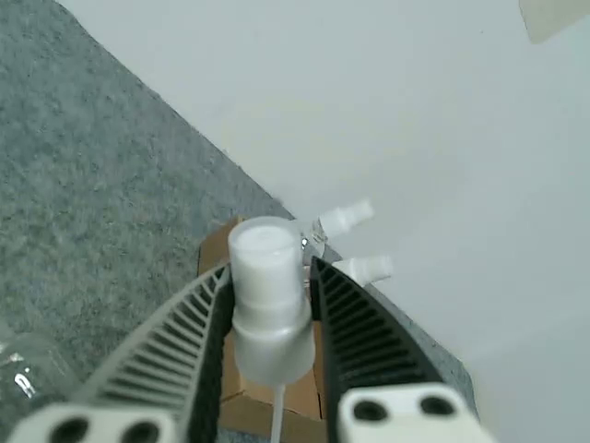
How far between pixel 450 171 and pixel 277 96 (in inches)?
9.62

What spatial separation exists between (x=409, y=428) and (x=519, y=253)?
66.4 centimetres

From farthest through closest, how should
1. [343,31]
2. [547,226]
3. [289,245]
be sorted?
1. [547,226]
2. [343,31]
3. [289,245]

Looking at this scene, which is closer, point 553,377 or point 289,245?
point 289,245

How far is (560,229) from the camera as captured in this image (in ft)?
2.02

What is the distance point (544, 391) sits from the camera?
0.77 meters

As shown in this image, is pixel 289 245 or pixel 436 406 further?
pixel 289 245

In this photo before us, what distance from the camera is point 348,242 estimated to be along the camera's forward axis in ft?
2.04

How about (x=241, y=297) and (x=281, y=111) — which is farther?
(x=281, y=111)

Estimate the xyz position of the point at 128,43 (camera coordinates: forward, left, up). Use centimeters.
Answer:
(42.4, 16.6, 18.5)

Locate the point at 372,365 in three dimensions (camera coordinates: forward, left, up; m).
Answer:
(0.089, -0.017, -0.029)

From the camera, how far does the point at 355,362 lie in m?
0.09

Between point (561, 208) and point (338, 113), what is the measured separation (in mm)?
359

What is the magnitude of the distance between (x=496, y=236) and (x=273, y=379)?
57.8 centimetres

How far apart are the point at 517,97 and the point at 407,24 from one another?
156mm

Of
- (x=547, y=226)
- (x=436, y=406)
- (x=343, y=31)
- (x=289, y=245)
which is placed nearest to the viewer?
(x=436, y=406)

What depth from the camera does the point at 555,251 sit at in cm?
64.8

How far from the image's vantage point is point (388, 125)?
48.9 cm

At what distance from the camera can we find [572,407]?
72.8 centimetres

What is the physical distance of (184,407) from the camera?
0.08 meters

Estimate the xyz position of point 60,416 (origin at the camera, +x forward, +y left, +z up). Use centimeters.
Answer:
(7.3, 4.1, -3.3)

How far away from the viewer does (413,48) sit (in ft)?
1.40

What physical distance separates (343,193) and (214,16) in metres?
0.26
